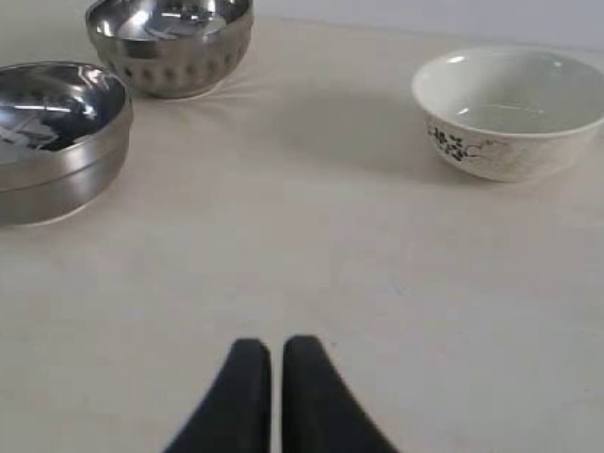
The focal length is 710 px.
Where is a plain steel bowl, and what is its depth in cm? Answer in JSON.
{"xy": [177, 52], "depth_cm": 53.6}
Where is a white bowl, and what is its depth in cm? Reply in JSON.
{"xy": [513, 113], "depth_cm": 51.5}
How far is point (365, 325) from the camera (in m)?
0.37
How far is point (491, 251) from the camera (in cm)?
41.1
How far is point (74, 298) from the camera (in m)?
0.40
